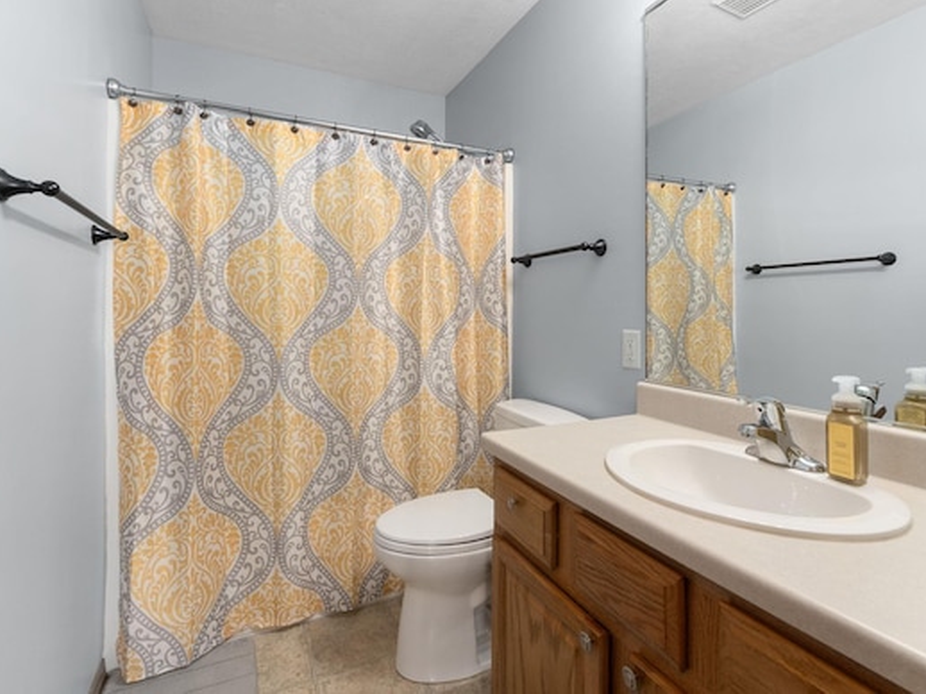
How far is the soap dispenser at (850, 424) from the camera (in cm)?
83.4
